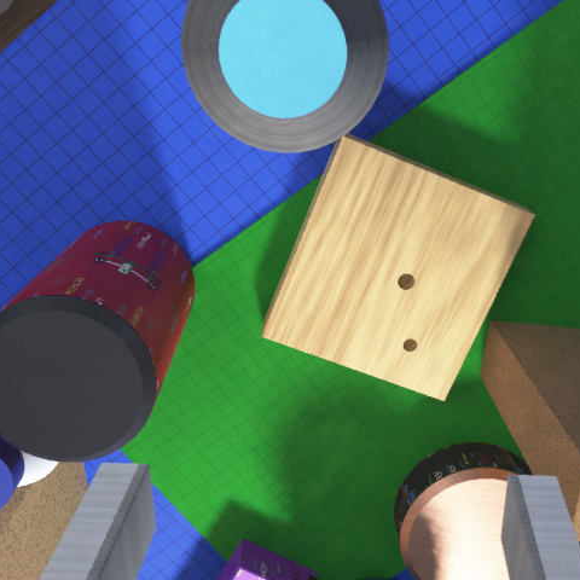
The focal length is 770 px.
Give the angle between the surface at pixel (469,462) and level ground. ~90 degrees
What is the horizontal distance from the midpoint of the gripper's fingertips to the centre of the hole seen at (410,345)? ~73 mm
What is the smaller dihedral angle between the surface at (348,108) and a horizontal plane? ~64 degrees
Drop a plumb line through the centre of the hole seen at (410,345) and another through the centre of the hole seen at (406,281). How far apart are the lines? ~34 mm
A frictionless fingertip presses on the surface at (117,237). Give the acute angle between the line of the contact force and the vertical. ~90 degrees
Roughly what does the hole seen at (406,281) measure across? ~9 mm
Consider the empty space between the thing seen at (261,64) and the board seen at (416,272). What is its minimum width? ~15 mm
